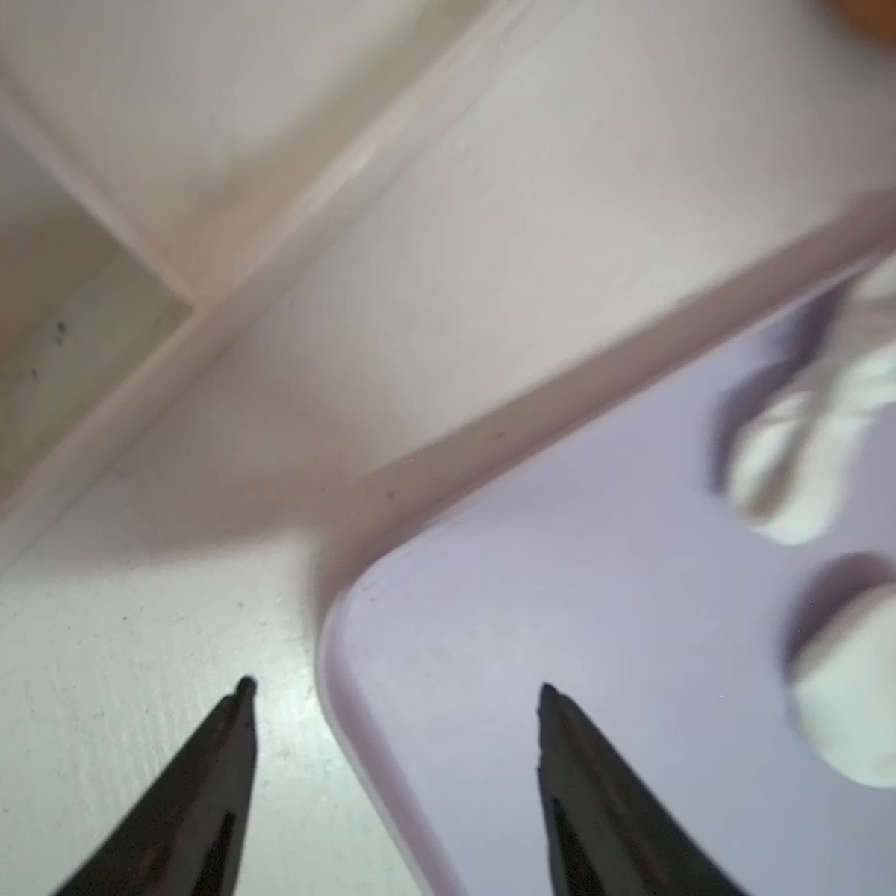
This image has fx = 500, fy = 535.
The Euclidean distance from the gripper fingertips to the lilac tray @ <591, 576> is 8.4 centimeters.
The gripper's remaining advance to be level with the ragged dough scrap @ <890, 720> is 5.2 centimeters.
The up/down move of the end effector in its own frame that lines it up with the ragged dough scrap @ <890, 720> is 7.2 centimeters down.
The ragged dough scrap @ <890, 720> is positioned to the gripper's right.
